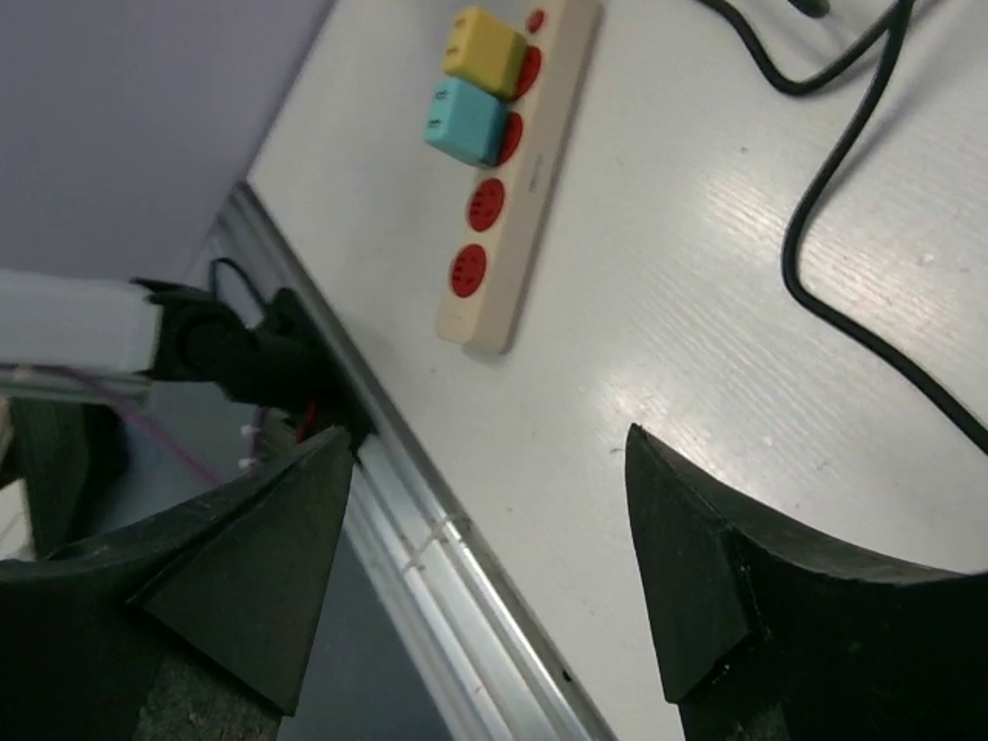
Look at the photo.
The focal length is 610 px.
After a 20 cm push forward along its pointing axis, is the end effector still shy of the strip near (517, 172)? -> yes
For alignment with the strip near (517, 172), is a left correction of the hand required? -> no
